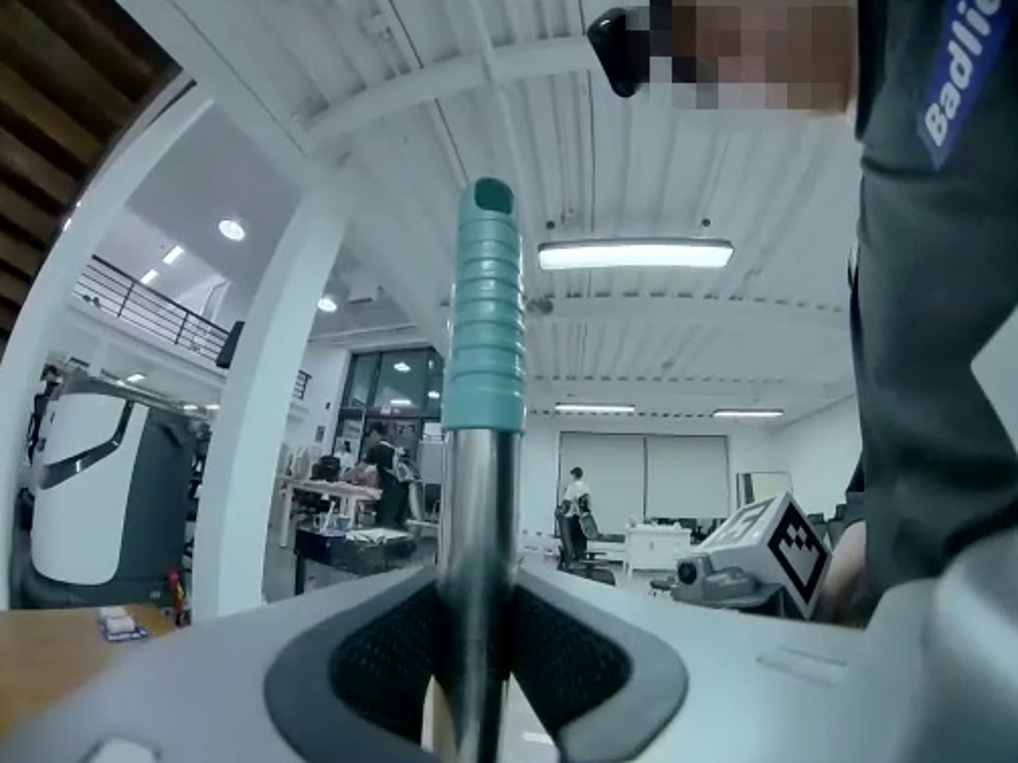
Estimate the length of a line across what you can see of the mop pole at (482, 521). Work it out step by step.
Physical span ≈ 2.1 cm
Endpoints: (442, 520), (516, 522)
Apparent span = √((516 − 442)² + (522 − 520)²) = 74 px
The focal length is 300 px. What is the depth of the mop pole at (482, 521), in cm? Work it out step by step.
Depth = focal length × physical span / apparent span = 300 × 2.1 / 74 = 8.5 cm
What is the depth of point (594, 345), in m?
3.180
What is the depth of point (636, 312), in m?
2.258
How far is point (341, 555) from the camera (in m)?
1.358
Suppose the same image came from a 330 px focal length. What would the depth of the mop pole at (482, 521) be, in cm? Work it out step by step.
Depth = focal length × physical span / apparent span = 330 × 2.1 / 74 = 9.4 cm
